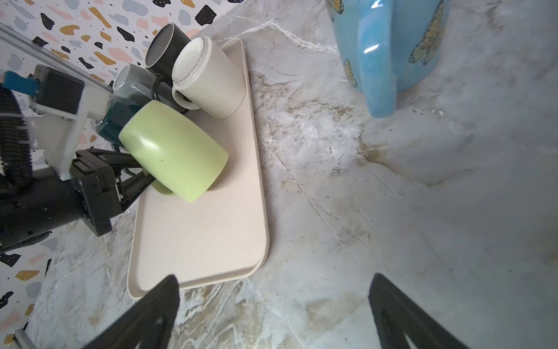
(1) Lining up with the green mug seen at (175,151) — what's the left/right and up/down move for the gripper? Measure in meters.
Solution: 0.120 m to the left / 0.006 m up
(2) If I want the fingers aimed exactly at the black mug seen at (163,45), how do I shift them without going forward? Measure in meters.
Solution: 0.174 m to the left / 0.117 m up
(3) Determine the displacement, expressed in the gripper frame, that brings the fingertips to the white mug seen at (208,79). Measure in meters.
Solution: 0.092 m to the left / 0.076 m up / 0.226 m forward
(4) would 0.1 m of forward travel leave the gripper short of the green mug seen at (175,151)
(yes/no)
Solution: Yes
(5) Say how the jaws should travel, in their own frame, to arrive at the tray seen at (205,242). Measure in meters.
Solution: 0.097 m to the left / 0.110 m down / 0.137 m forward
